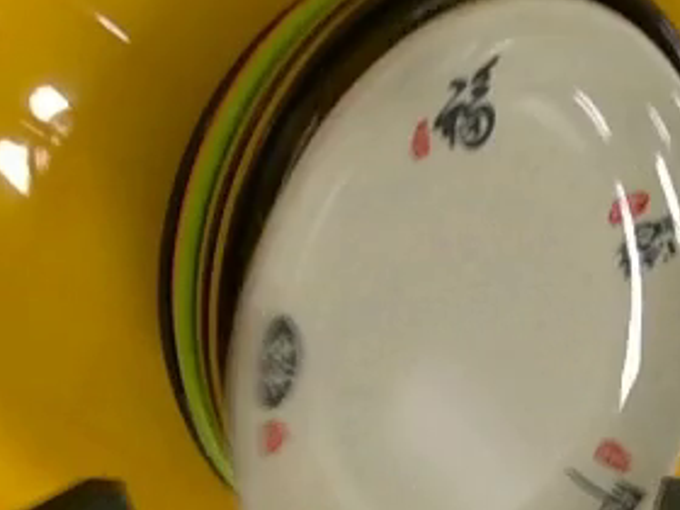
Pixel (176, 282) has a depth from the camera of 195 millimetres.
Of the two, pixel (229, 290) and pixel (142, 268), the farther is pixel (142, 268).
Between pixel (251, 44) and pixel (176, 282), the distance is 60 millimetres.
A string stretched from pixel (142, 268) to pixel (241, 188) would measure 51 millimetres.
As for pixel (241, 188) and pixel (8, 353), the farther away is pixel (8, 353).
